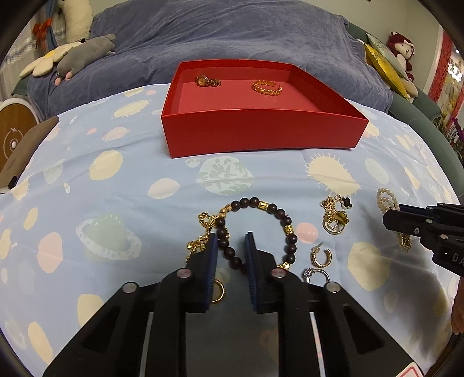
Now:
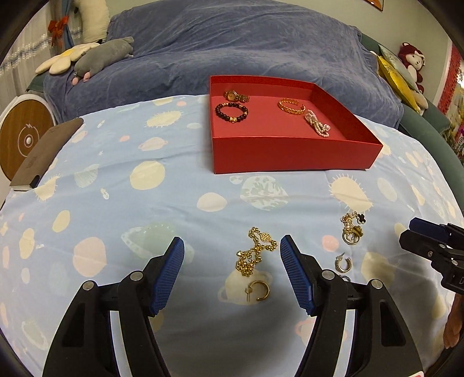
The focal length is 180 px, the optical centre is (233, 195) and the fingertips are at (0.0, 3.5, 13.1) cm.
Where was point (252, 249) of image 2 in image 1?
[200, 238]
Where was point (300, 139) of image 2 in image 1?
[266, 111]
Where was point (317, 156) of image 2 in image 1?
[290, 132]
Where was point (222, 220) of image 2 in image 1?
[170, 206]
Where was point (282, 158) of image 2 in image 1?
[245, 135]
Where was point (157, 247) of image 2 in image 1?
[106, 240]
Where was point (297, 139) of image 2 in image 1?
[263, 112]
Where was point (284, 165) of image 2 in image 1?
[250, 143]
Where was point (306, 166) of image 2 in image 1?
[277, 144]
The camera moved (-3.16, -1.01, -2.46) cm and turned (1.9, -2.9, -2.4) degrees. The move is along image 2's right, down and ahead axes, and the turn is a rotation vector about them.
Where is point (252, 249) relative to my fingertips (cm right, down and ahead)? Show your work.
Same point in image 1: (200, 238)
Lens distortion: small
Without the rotation = (200, 238) rotated by (-1.9, 2.9, 2.4) degrees = (207, 243)
Shift in x = 207 - 252 = -45 px
Pixels from centre = 207 - 233 = -26 px
Depth = (focal length × move right - pixels from centre × move ahead) / shift = (180 × (-3.16) - (-26) × (-2.46)) / (-45) = (-568.8 - 63.96) / (-45) = -632.76 / (-45) = 14.1 cm
Right of the camera ≈ 1.5 cm
Down from the camera ≈ 4.4 cm
Offset = (right, down, depth) - fingertips = (1.5, 4.4, 14.1) - (0.0, 3.5, 13.1) = (1.5, 0.9, 1.0) cm
Between the fingers? maybe
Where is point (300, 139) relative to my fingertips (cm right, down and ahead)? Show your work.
Same point in image 1: (266, 111)
Lens distortion: too large to triangulate
Depth ≈ 17.1 cm
Right of the camera ≈ 7.0 cm
Down from the camera ≈ -5.7 cm
Offset = (right, down, depth) - fingertips = (7.0, -5.7, 17.1) - (0.0, 3.5, 13.1) = (7.0, -9.2, 4.0) cm
Between the fingers? no
